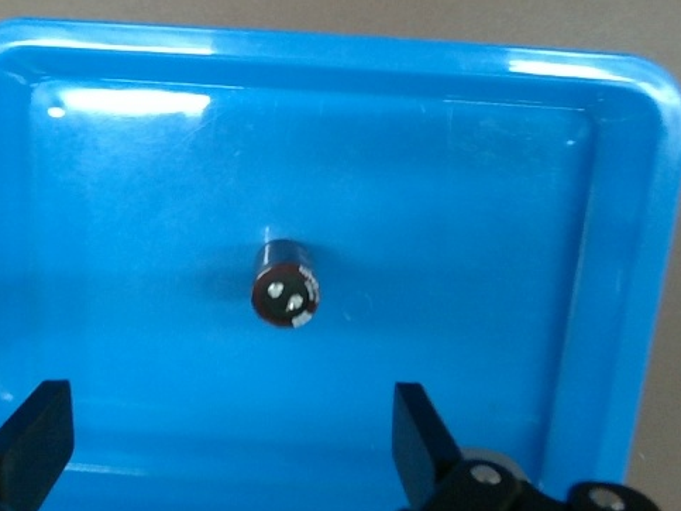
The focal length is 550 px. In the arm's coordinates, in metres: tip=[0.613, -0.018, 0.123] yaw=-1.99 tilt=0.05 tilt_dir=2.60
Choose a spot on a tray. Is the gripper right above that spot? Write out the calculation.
Tray: pixel (305, 38)
Where the gripper would land: (248, 291)
Offset right in the image ≈ 0.028 m
Offset up in the image ≈ 0.123 m
Image right, in the arm's axes = (cos(yaw), sin(yaw)) = (cos(-1.99), sin(-1.99)) = (-0.407, -0.913)
Image up, in the arm's axes = (-sin(yaw), cos(yaw)) = (0.913, -0.407)
Move = offset right · image right + offset up · image up = 0.028 · (-0.407, -0.913) + 0.123 · (0.913, -0.407) = (0.101, -0.076) m
New position = tip + move = (0.613, -0.018) + (0.101, -0.076) = (0.714, -0.094) m
Distance to move = √(0.101² + (-0.076)²) = 0.126 m
Lined up (within 0.02 m)? 0.126 ≥ 0.02, so no
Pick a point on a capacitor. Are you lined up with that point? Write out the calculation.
Capacitor: pixel (288, 283)
Where the gripper would land: (248, 291)
Offset right in the image ≈ 0.019 m
Offset up in the image ≈ 0.019 m
Image right, in the arm's axes = (cos(yaw), sin(yaw)) = (cos(-1.99), sin(-1.99)) = (-0.407, -0.913)
Image up, in the arm's axes = (-sin(yaw), cos(yaw)) = (0.913, -0.407)
Move = offset right · image right + offset up · image up = 0.019 · (-0.407, -0.913) + 0.019 · (0.913, -0.407) = (0.010, -0.025) m
New position = tip + move = (0.613, -0.018) + (0.010, -0.025) = (0.623, -0.043) m
Distance to move = √(0.010² + (-0.025)²) = 0.027 m
Lined up (within 0.02 m)? 0.027 ≥ 0.02, so no
